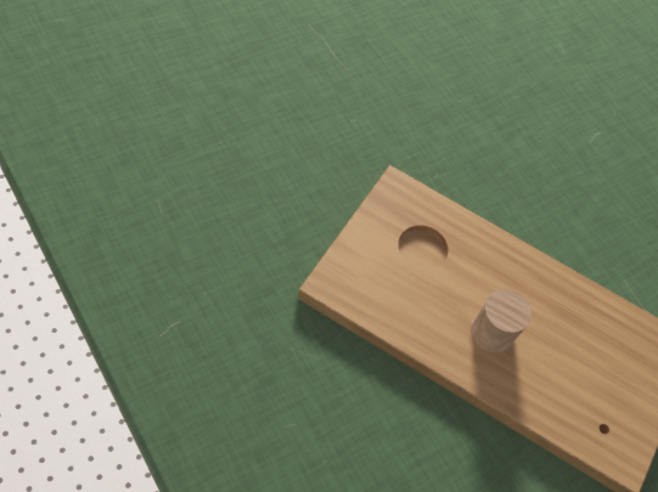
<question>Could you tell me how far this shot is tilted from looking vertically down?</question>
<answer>Around 31 degrees.</answer>
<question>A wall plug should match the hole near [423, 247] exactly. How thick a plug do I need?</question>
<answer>Around 1 inch.</answer>
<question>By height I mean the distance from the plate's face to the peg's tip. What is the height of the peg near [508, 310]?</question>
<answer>Around 1 inch.</answer>
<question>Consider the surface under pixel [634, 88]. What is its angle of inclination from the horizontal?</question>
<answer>Around 0 degrees.</answer>
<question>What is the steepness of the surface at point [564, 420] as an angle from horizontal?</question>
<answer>Around 0 degrees.</answer>
